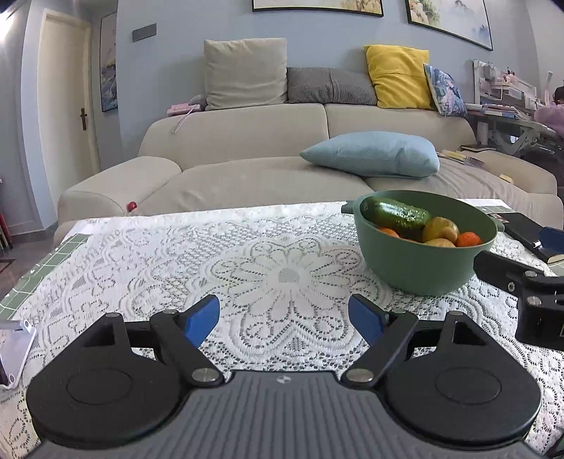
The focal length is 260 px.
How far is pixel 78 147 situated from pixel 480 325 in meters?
3.157

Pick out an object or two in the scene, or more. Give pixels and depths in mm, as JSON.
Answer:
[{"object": "bowl", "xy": [420, 265], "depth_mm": 238}, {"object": "cucumber", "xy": [395, 214], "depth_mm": 301}]

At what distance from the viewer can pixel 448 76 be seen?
3.844 ft

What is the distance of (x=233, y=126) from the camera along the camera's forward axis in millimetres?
1216

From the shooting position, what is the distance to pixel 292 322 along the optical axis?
26.3 cm

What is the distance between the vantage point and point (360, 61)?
49.43 inches

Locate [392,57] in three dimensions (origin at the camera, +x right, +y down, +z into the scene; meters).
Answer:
(0.619, -1.021, 1.151)

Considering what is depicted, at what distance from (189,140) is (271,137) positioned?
41.4 centimetres

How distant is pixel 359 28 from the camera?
1.161 meters

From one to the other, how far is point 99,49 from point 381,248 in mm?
3294

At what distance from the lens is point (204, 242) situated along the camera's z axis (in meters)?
0.443

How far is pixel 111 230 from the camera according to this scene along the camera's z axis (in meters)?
0.517

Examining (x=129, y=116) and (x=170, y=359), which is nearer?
(x=170, y=359)

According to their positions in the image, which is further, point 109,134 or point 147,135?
point 109,134

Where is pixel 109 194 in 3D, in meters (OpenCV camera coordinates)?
(-0.555, -0.133, 0.701)

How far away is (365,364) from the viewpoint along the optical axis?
0.213ft

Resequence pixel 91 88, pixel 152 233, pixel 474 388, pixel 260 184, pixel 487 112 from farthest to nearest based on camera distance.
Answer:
1. pixel 91 88
2. pixel 487 112
3. pixel 260 184
4. pixel 152 233
5. pixel 474 388

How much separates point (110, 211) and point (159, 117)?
931 mm
